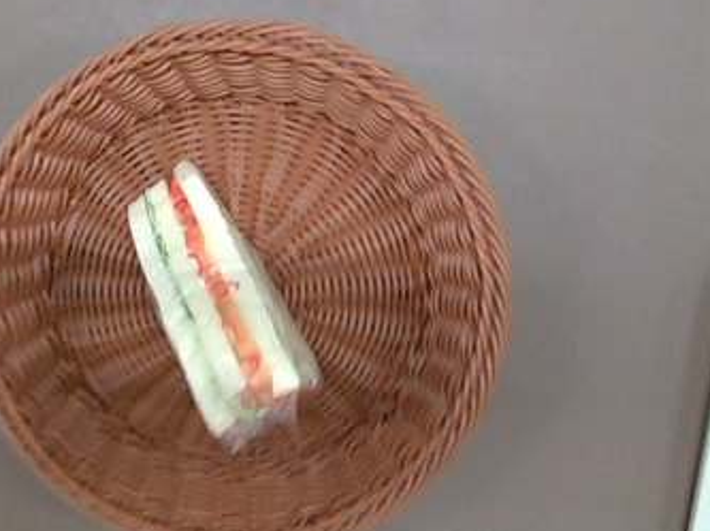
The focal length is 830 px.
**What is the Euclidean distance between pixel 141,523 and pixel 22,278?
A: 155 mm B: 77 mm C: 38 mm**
A

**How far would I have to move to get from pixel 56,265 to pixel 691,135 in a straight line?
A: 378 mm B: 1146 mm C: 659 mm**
A

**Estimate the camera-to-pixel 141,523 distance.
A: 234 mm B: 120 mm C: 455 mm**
C

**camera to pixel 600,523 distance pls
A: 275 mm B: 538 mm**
B

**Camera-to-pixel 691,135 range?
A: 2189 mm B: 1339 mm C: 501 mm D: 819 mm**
C

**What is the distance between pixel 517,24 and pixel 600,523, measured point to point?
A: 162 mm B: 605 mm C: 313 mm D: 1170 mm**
C

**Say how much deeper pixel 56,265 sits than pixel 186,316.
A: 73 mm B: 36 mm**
A

